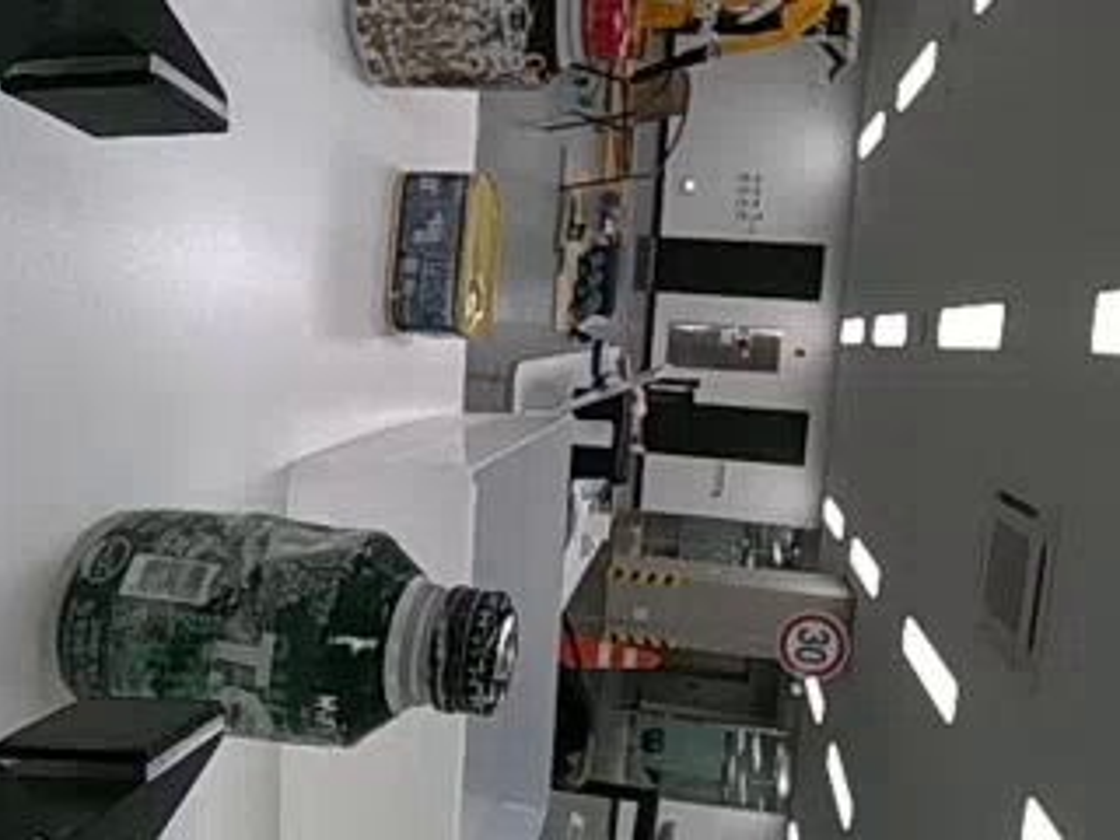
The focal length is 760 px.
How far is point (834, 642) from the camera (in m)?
5.05
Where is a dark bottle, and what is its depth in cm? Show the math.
Position in the image: (246, 621)
Endpoints: (272, 741), (303, 523)
Span in the image = √((303 − 272)² + (741 − 523)²) = 220 px
Real span ≈ 6.5 cm
Depth = focal length × real span / span in the image = 760 × 6.5 / 220 = 22.5 cm
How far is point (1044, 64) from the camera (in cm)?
446.0
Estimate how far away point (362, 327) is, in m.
0.43
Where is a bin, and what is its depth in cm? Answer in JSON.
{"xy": [379, 505], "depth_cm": 34.8}
